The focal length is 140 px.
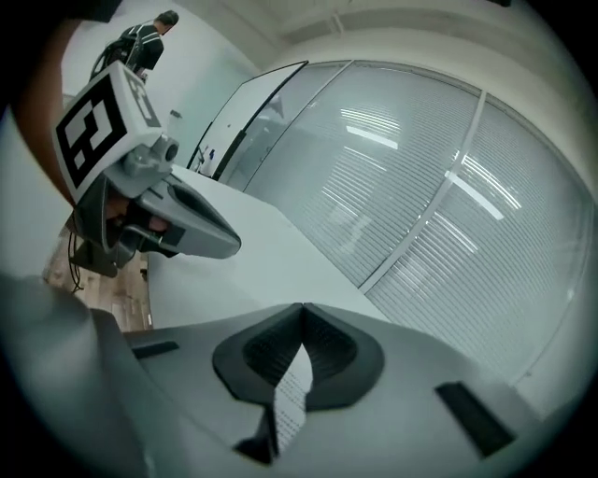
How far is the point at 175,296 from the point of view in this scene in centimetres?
11.6

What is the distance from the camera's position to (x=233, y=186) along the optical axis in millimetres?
1146

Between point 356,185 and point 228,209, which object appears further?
point 356,185

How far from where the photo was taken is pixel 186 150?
1740 mm

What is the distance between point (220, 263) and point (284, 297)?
0.404ft

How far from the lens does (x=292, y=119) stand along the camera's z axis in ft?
2.977

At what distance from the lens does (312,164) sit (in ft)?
2.508

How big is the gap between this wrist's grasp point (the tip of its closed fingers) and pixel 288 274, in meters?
0.206

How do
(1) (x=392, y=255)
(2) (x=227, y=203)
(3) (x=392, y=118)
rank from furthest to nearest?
(3) (x=392, y=118) → (1) (x=392, y=255) → (2) (x=227, y=203)

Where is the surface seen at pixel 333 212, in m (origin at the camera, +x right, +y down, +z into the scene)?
(0.153, -0.107, 0.666)

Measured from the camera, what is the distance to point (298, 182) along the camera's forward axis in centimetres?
79.3

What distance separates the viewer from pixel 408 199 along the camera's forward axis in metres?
0.498

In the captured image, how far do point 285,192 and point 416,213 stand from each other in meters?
0.687

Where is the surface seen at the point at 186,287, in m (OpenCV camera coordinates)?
(-0.137, 0.063, 0.135)

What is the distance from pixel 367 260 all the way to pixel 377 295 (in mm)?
153

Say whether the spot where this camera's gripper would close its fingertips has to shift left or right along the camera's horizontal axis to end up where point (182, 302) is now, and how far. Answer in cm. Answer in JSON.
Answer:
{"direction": "left", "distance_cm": 12.3}

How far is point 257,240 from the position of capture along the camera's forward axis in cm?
34.6

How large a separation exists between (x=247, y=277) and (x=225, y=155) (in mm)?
663

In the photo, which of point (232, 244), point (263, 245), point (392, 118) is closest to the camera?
point (232, 244)

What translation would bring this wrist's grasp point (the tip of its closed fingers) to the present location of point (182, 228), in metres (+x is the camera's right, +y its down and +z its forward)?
(-0.090, -0.058, -0.011)

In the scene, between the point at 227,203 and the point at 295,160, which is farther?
the point at 295,160

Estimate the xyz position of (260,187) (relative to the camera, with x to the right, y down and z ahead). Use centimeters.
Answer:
(-29.6, -34.1, 96.5)

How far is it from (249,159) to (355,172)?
3.007ft

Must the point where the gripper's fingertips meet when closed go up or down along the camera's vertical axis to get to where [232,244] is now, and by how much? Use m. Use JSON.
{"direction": "up", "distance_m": 0.043}

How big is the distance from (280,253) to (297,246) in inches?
5.43

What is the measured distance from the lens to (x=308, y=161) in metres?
0.780
